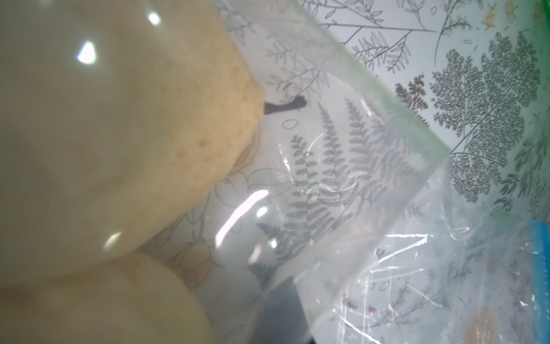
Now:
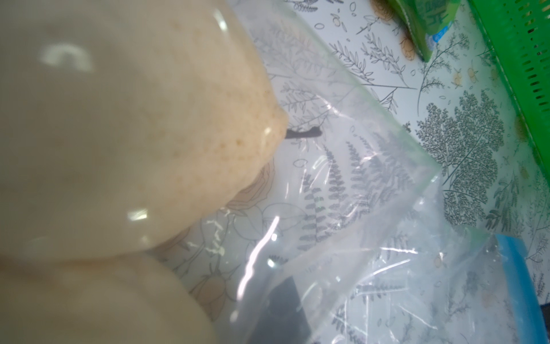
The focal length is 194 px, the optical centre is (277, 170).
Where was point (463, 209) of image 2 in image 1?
[476, 173]
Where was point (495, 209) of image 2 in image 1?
[514, 173]
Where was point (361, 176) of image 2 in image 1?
[361, 138]
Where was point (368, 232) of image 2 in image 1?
[366, 198]
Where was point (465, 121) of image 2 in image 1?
[493, 72]
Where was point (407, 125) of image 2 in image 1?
[420, 78]
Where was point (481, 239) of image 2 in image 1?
[494, 204]
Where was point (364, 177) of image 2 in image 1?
[364, 138]
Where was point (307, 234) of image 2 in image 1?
[298, 201]
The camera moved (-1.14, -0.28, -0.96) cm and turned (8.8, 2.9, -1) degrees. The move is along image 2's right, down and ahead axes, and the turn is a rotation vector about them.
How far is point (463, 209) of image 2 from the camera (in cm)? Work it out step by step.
Same point in image 1: (476, 173)
Lens distortion: small
Corrected for the turn = (476, 173) rotated by (-8.8, -2.9, 1) degrees = (459, 206)
Parallax in x = 459 - 463 = -4 px, too small to triangulate
Estimated depth ~ 16.3 cm
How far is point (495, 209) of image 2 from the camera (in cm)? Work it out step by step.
Same point in image 1: (514, 173)
Lens distortion: small
Corrected for the turn = (514, 173) rotated by (-8.8, -2.9, 1) degrees = (494, 206)
Parallax in y = 206 - 209 = -3 px, too small to triangulate
Estimated depth ~ 18.1 cm
